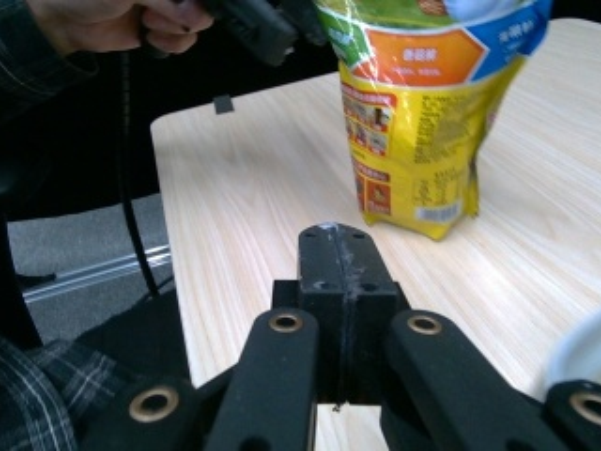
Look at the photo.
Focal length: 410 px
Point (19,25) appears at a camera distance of 28 centimeters.
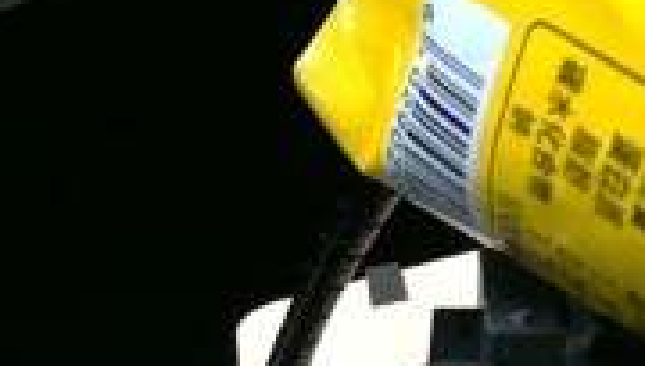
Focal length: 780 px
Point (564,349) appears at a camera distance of 8 centimeters.
